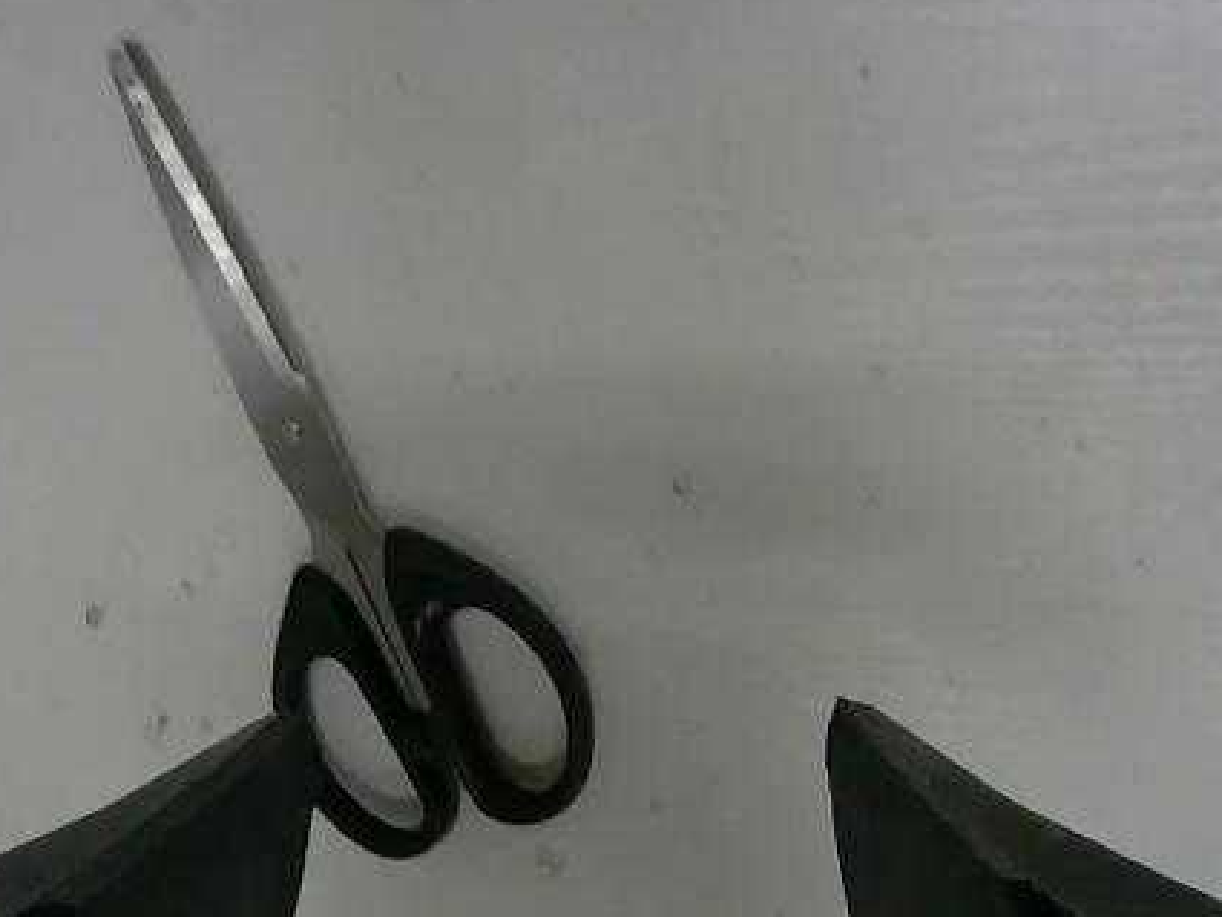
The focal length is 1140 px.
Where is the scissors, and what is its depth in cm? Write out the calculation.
Position in the image: (378, 593)
Endpoints: (134, 44), (487, 816)
Size in the image = √((487 - 134)² + (816 - 44)²) = 849 px
Actual size ≈ 15.3 cm
Distance from the camera = focal length · actual size / size in the image = 1140 · 15.3 / 849 = 20.5 cm
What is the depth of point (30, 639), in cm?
24.2
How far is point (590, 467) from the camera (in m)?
0.20
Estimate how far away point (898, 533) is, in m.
0.19
